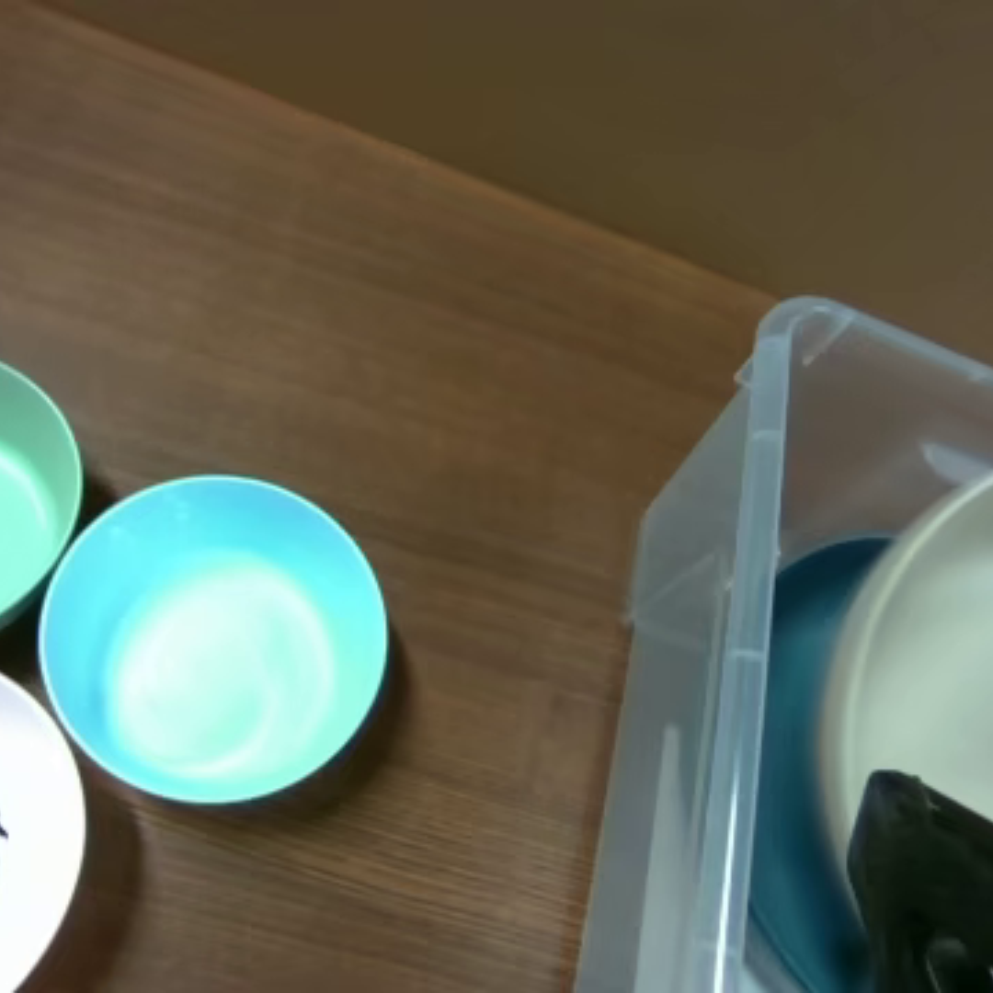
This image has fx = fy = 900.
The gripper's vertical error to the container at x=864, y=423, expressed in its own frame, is 6.2 centimetres down.
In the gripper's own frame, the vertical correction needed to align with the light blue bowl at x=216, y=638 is 13.6 centimetres down.
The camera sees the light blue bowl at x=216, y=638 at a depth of 36.1 centimetres.
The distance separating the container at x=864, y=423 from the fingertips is 33.6 centimetres.
